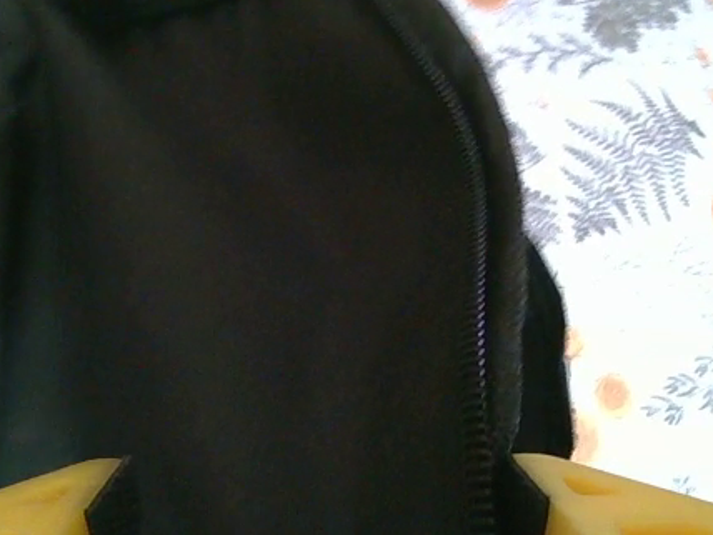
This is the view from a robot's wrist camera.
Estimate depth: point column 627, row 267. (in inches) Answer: 16.8 inches
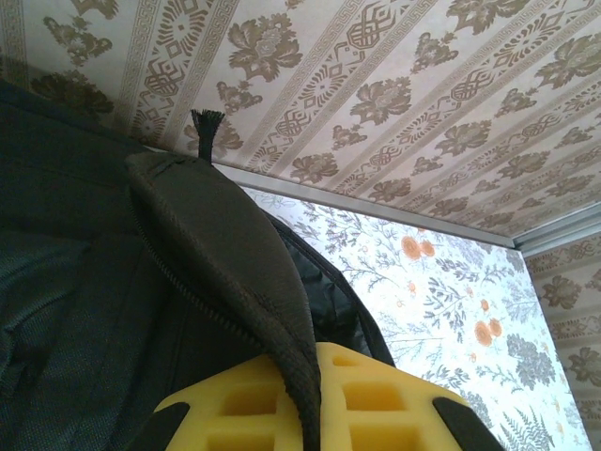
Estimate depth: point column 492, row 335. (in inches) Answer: 23.2 inches
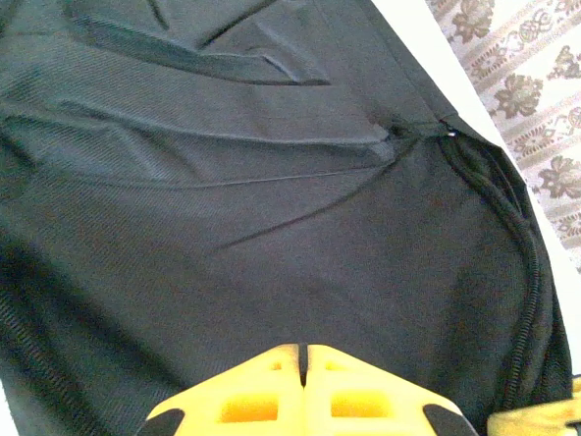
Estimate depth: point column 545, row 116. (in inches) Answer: 21.7 inches
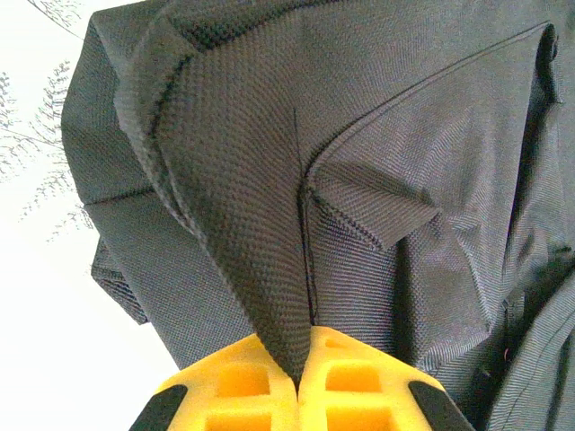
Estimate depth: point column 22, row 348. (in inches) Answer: 5.4 inches
